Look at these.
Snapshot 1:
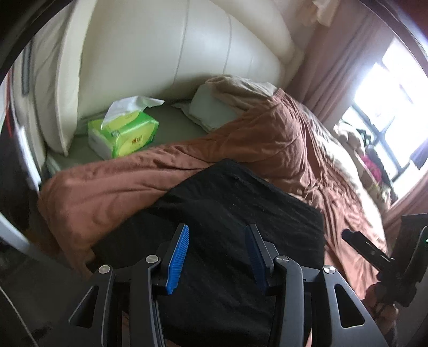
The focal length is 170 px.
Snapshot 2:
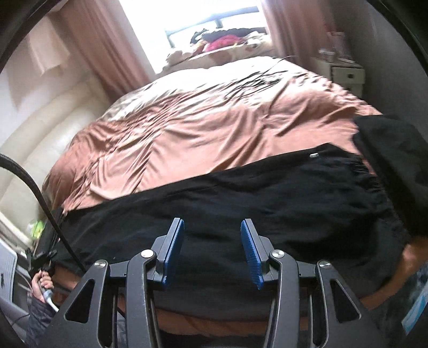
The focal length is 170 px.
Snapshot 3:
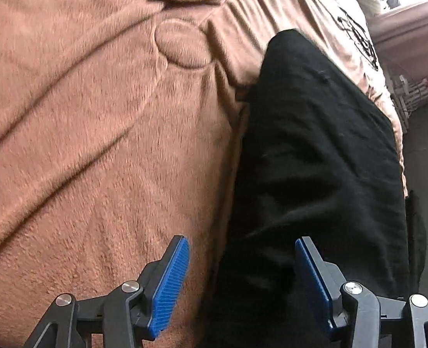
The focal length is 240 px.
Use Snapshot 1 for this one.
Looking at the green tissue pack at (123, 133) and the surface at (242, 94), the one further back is the surface at (242, 94).
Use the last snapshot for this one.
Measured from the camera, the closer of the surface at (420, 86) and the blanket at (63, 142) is the blanket at (63, 142).
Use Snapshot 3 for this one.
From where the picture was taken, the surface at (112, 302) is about seven centimetres away.
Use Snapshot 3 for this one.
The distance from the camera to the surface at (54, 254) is ten centimetres.
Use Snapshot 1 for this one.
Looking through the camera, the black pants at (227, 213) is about twenty centimetres away.
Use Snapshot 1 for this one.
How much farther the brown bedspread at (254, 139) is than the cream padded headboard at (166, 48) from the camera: thirteen centimetres.
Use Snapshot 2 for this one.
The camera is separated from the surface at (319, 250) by twenty centimetres.
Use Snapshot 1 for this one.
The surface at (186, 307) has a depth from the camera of eleven centimetres.
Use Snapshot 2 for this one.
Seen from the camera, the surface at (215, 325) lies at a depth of nineteen centimetres.
